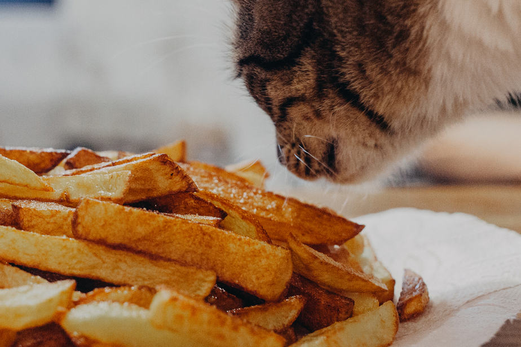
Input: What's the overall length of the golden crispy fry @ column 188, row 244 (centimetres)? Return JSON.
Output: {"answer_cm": 7.0}
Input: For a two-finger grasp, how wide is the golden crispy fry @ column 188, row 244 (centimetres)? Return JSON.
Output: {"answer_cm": 1.3}
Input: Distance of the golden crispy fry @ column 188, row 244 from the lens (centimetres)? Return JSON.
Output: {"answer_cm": 22.6}
